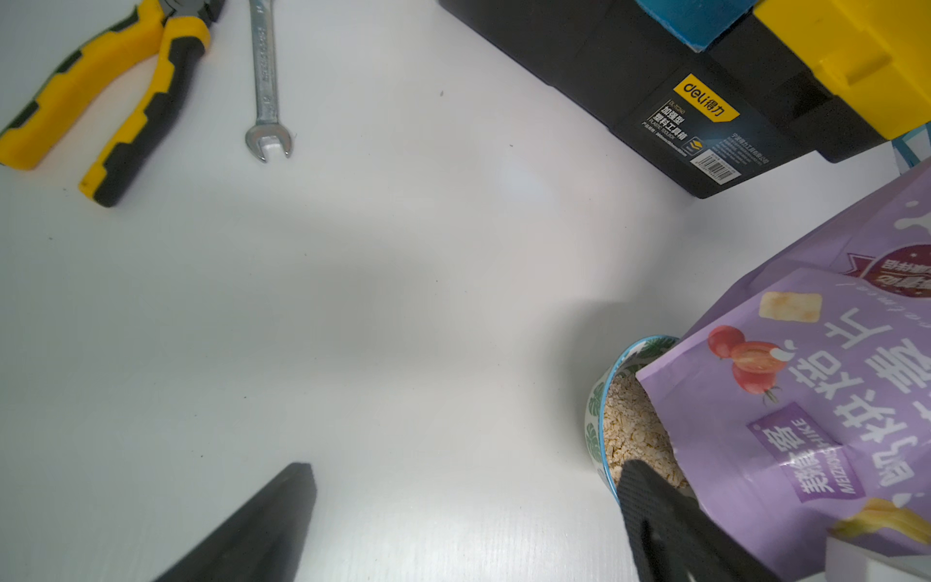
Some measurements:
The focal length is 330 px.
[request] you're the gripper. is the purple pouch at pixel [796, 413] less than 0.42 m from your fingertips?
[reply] Yes.
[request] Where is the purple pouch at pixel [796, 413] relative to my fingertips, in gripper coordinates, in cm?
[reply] 16.6 cm right / 3.7 cm down / 5.6 cm forward.
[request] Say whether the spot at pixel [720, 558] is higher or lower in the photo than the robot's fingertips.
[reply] Lower.
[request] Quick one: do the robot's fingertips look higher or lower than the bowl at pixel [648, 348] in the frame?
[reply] Lower.
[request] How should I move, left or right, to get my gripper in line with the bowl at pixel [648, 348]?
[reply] Right.
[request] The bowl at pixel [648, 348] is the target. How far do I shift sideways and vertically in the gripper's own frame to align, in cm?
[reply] 13.0 cm right / 5.1 cm down.
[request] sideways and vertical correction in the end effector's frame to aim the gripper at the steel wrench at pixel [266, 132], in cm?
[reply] 13.0 cm left / 7.8 cm up.
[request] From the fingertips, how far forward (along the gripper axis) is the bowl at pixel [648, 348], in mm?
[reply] 126 mm.
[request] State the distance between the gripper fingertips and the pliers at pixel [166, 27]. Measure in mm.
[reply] 287 mm.
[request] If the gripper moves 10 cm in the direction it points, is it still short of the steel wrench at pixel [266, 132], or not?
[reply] Yes.
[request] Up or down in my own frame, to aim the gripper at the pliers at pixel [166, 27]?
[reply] Up.
